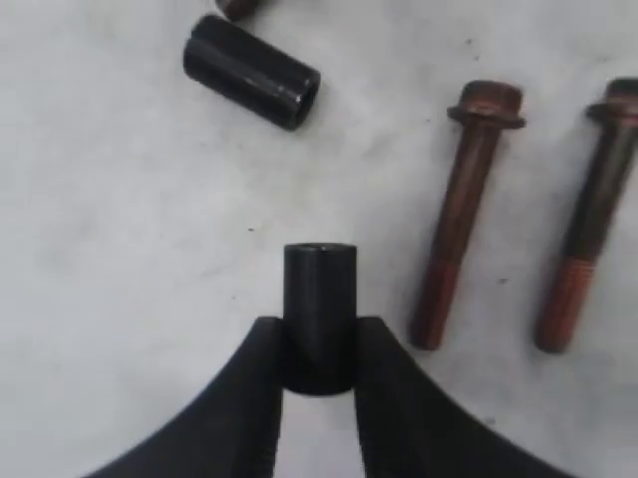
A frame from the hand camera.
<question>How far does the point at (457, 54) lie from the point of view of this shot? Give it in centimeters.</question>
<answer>13.7 centimeters</answer>
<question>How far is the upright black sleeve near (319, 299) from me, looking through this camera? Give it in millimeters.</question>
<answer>111 millimeters</answer>
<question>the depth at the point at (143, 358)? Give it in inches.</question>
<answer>6.0 inches</answer>
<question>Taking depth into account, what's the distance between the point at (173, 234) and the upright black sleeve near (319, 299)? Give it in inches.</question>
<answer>2.4 inches</answer>
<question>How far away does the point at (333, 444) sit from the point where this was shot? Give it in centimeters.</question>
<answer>15.0 centimeters</answer>
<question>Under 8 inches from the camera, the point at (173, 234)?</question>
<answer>yes</answer>
